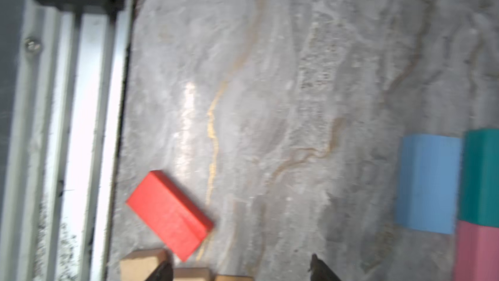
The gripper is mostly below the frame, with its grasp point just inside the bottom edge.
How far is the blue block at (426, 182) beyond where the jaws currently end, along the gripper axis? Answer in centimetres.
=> Estimated 5.1 centimetres.
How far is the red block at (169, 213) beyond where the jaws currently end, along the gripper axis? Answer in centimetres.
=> Estimated 4.7 centimetres.
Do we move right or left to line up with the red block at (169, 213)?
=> Easy: left.
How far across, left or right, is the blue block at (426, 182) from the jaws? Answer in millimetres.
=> Should be 122 millimetres to the right.
